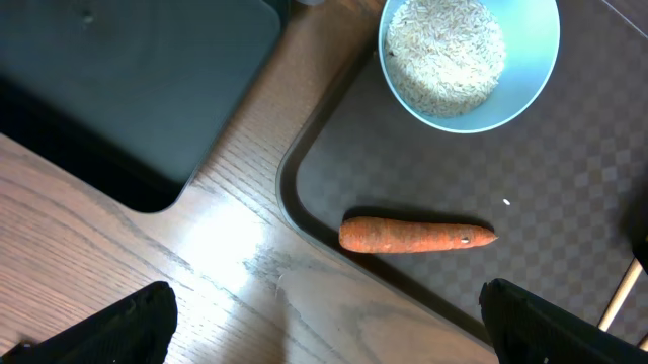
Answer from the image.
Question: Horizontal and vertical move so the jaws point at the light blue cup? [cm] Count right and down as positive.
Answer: [+14.0, -7.6]

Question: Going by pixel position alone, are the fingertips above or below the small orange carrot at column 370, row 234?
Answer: below

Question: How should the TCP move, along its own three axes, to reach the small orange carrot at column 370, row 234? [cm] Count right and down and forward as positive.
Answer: [+3.4, +7.4, +13.8]

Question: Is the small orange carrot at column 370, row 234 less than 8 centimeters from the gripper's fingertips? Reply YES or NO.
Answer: NO

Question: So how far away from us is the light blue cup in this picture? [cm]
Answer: 22.6

